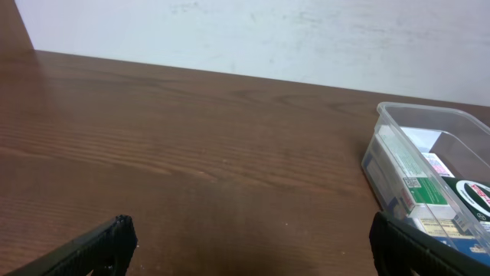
To center on the container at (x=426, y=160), the arm must translate right.
The axial distance from the jaws to the container is 17 cm.
